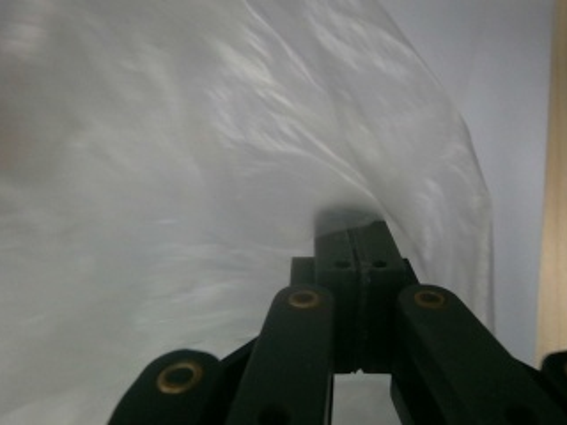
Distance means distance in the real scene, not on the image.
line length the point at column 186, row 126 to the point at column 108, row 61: 0.048 m
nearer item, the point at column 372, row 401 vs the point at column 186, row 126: The point at column 372, row 401
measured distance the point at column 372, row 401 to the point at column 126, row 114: 0.143 m
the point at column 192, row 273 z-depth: 0.147 m
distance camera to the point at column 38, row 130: 0.163 m
